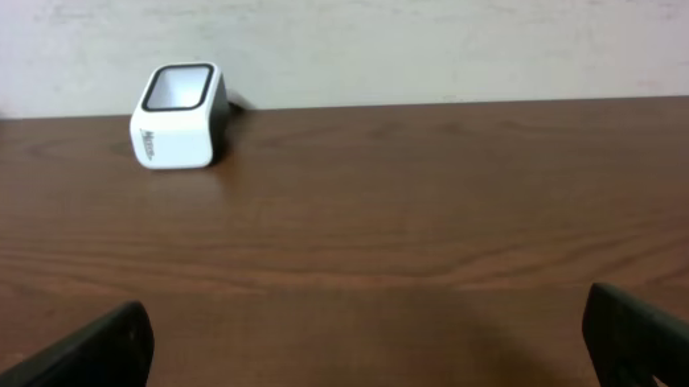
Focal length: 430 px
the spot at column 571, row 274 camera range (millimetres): 306
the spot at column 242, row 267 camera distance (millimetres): 341
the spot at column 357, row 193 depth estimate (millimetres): 412
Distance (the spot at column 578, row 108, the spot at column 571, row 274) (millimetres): 311
